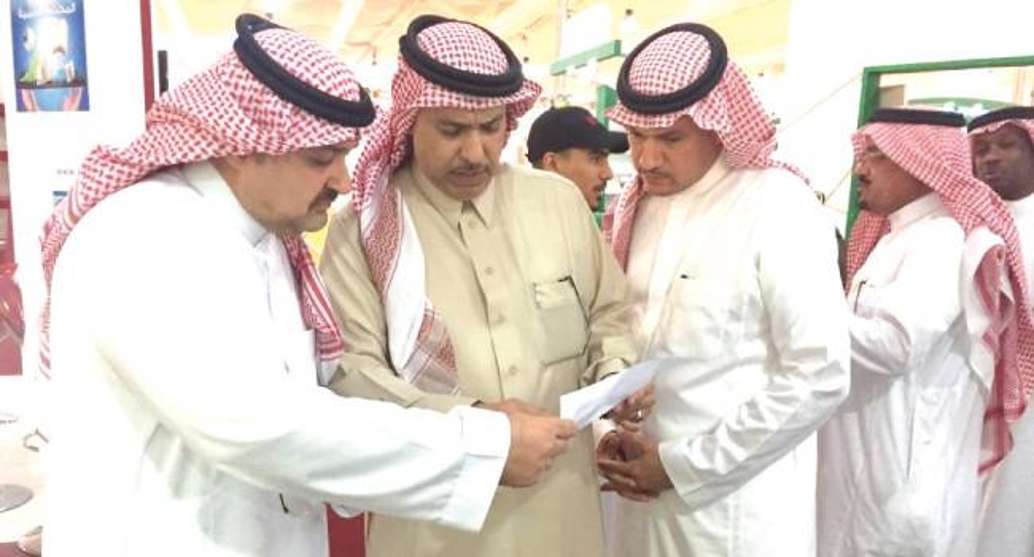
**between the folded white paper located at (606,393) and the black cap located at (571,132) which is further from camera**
The black cap.

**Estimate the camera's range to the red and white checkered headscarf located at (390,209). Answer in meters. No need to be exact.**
Roughly 1.8 metres.

